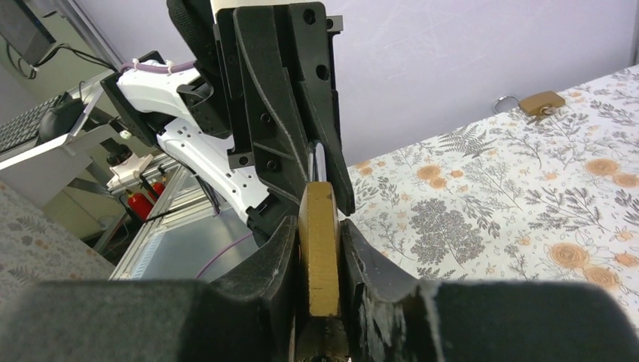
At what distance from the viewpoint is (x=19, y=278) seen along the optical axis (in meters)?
1.690

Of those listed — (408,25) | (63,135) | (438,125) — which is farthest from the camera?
(438,125)

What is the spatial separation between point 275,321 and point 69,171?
9.377 feet

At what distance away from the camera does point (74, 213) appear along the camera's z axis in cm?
270.3

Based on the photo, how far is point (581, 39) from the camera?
2.189 feet

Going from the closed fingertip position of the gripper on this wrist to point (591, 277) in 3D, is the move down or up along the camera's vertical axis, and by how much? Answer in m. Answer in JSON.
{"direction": "down", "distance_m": 0.092}

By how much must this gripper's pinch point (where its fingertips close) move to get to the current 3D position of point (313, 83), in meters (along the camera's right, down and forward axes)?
(-0.004, -0.072, 0.025)

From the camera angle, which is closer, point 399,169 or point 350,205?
point 350,205

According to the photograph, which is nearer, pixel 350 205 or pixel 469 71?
pixel 350 205

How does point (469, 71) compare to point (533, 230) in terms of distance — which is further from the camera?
point (469, 71)

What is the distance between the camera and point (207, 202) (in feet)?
3.042

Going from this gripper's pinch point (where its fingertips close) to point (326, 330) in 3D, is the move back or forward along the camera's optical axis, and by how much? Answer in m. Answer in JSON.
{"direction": "back", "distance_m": 0.058}

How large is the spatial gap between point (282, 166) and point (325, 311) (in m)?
0.125

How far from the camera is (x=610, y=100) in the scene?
1.959ft

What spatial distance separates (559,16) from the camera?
0.643 metres

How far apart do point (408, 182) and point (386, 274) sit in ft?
1.910

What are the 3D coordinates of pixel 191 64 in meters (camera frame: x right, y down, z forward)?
(-0.153, -0.140, 0.378)

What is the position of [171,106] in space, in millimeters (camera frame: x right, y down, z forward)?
(-186, -96, 400)

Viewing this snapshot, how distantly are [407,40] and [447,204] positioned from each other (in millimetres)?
352

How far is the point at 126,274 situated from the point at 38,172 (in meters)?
1.879

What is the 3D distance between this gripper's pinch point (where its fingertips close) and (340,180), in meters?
0.023

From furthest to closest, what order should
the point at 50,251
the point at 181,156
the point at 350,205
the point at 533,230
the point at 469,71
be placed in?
1. the point at 50,251
2. the point at 469,71
3. the point at 181,156
4. the point at 533,230
5. the point at 350,205

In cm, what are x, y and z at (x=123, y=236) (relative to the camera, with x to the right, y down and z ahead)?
(-167.1, 43.4, 272.0)

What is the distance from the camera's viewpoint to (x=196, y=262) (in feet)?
2.364

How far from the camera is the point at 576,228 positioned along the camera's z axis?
43.3cm

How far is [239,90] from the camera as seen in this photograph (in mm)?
194

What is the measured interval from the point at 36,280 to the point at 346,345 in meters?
2.339
